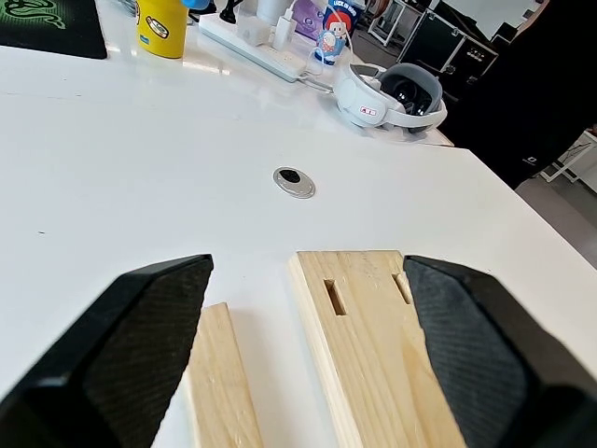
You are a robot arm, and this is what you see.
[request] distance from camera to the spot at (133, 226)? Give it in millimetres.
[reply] ~241 millimeters
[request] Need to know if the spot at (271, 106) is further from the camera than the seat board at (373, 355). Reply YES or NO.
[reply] YES
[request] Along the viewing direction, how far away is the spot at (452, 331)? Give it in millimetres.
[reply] ~68 millimeters
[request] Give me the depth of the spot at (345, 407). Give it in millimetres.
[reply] ~192 millimeters
